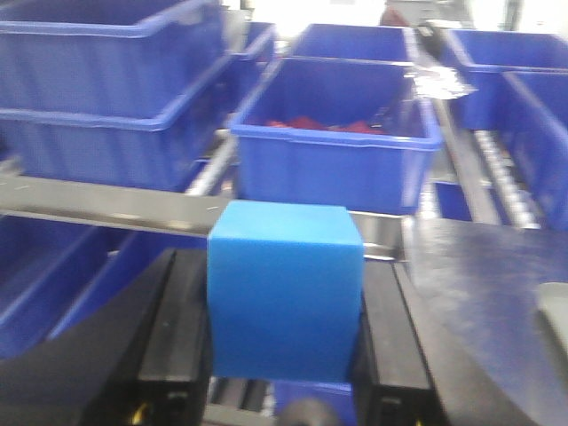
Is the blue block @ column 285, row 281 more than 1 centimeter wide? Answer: yes
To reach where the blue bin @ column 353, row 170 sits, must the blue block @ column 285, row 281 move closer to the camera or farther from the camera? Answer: farther
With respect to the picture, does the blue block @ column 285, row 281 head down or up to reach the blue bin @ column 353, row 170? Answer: up
